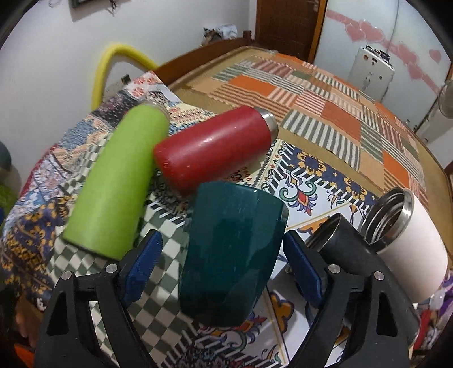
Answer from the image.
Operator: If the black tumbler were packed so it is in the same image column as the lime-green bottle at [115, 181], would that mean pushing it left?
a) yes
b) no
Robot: a
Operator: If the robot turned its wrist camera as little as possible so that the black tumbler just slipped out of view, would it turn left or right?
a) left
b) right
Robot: a
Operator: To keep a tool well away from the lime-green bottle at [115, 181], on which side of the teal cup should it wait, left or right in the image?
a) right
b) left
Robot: a
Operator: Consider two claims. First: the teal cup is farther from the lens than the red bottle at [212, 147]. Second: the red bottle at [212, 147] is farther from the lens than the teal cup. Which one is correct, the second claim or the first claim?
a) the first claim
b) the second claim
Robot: b
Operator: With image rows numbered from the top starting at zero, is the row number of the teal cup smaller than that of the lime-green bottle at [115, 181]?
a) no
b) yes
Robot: a
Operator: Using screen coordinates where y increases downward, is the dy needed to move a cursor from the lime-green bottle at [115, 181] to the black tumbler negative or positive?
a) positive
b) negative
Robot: a
